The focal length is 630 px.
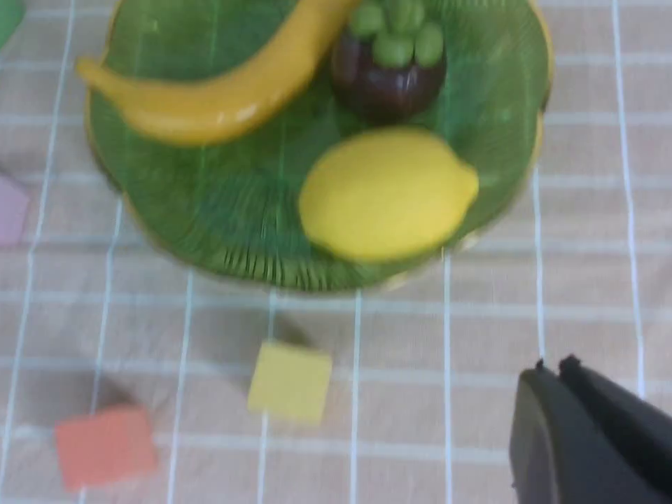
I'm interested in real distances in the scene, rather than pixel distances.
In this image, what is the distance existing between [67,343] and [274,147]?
16.6 centimetres

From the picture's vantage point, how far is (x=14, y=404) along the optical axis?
0.354 metres

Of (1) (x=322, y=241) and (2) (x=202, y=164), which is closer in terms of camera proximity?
(1) (x=322, y=241)

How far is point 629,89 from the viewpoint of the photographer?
37.2 centimetres

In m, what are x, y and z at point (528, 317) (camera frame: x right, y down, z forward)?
(0.102, 0.035, 0.342)

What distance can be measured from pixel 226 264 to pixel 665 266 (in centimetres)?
23.1

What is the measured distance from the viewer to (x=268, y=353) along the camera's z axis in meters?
0.315

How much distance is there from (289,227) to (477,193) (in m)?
0.105

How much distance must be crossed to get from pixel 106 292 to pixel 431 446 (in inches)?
7.97

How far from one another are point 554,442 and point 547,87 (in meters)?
0.274

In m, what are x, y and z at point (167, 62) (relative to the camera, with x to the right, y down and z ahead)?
(-0.102, -0.115, 0.385)

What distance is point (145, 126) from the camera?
0.346 m

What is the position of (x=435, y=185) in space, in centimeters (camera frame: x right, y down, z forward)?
(4.7, -3.1, 30.1)

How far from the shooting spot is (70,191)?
1.266ft

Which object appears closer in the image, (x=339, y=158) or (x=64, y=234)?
(x=339, y=158)

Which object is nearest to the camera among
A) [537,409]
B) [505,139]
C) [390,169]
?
[537,409]

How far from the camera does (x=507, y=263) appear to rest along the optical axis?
35.1 centimetres

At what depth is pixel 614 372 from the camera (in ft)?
1.087

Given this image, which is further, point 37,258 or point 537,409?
point 37,258

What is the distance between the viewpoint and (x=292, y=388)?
0.309 meters

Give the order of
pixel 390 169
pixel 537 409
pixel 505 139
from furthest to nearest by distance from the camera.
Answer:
pixel 505 139
pixel 390 169
pixel 537 409

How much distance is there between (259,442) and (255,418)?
0.043 ft

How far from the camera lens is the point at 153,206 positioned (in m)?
0.348
